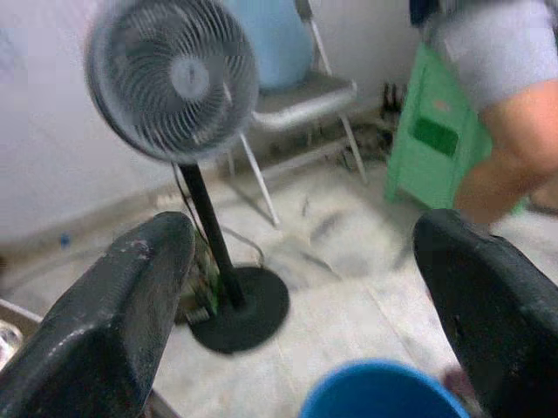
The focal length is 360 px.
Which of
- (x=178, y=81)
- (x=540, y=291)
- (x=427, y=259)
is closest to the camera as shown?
(x=540, y=291)

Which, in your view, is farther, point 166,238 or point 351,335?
point 351,335

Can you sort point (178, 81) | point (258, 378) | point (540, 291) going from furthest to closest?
point (258, 378)
point (178, 81)
point (540, 291)

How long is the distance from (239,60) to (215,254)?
1.507 feet

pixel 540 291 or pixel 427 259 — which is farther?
pixel 427 259

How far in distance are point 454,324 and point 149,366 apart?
0.225 ft

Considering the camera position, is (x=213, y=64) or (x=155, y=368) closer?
(x=155, y=368)

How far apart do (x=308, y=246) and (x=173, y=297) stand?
1065 mm

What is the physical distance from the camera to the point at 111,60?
1.484 ft

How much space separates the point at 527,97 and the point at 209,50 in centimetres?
57.9

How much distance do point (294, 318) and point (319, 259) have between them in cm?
21.4

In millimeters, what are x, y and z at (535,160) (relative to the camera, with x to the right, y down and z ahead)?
(470, -91, 643)

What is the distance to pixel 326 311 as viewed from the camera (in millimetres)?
961

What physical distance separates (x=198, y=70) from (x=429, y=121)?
0.733m

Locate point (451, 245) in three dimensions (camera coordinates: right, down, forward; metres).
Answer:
(0.041, 0.008, 0.084)

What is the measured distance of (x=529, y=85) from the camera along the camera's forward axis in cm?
65.0

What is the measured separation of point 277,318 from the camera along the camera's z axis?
944 millimetres

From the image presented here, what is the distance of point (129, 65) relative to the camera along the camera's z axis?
47.1cm

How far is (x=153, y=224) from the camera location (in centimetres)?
8.2

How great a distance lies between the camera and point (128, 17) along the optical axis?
456 millimetres

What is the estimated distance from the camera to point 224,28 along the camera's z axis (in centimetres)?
53.7

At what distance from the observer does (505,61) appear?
666mm

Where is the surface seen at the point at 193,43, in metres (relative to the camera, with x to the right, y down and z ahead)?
(-0.125, -0.242, 0.511)
